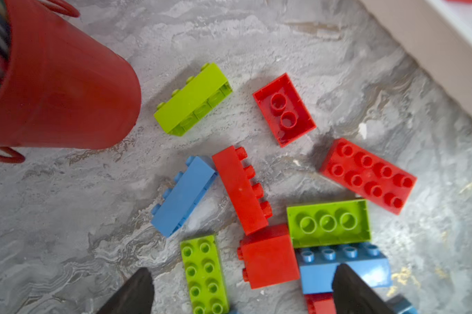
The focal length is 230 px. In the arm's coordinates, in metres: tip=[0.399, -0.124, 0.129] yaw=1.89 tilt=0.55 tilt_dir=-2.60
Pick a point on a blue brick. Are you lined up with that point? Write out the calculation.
Blue brick: pixel (319, 260)
Spot straight below the gripper: (254, 225)
Error right in the picture: about 0.049 m
Error up in the picture: about -0.025 m
Picture right, in the arm's axes = (cos(yaw), sin(yaw)) = (cos(1.89), sin(1.89)) = (-0.314, 0.949)
Picture up, in the arm's axes = (-sin(yaw), cos(yaw)) = (-0.949, -0.314)
Move = error right * picture right + error up * picture up = 0.049 * (-0.314, 0.949) + (-0.025) * (-0.949, -0.314) = (0.008, 0.054) m
Target = tip + move = (0.399, -0.124) + (0.008, 0.054) = (0.407, -0.070) m
Distance to move = sqrt(0.008^2 + 0.054^2) = 0.055 m
Lined up (within 0.02 m)? 0.055 >= 0.02, so no
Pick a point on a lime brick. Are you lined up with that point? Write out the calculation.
Lime brick: pixel (204, 275)
Spot straight below the gripper: (254, 225)
Error right in the picture: about -0.046 m
Error up in the picture: about -0.047 m
Picture right, in the arm's axes = (cos(yaw), sin(yaw)) = (cos(1.89), sin(1.89)) = (-0.314, 0.949)
Picture up, in the arm's axes = (-sin(yaw), cos(yaw)) = (-0.949, -0.314)
Move = error right * picture right + error up * picture up = -0.046 * (-0.314, 0.949) + (-0.047) * (-0.949, -0.314) = (0.059, -0.029) m
Target = tip + move = (0.399, -0.124) + (0.059, -0.029) = (0.458, -0.153) m
Distance to move = sqrt(0.059^2 + (-0.029)^2) = 0.066 m
Lined up (within 0.02 m)? 0.066 >= 0.02, so no
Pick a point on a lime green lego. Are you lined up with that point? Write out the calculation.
Lime green lego: pixel (206, 89)
Spot straight below the gripper: (254, 225)
Error right in the picture: about -0.038 m
Error up in the picture: about 0.099 m
Picture right, in the arm's axes = (cos(yaw), sin(yaw)) = (cos(1.89), sin(1.89)) = (-0.314, 0.949)
Picture up, in the arm's axes = (-sin(yaw), cos(yaw)) = (-0.949, -0.314)
Move = error right * picture right + error up * picture up = -0.038 * (-0.314, 0.949) + 0.099 * (-0.949, -0.314) = (-0.082, -0.067) m
Target = tip + move = (0.399, -0.124) + (-0.082, -0.067) = (0.317, -0.191) m
Distance to move = sqrt((-0.082)^2 + (-0.067)^2) = 0.106 m
Lined up (within 0.02 m)? 0.106 >= 0.02, so no
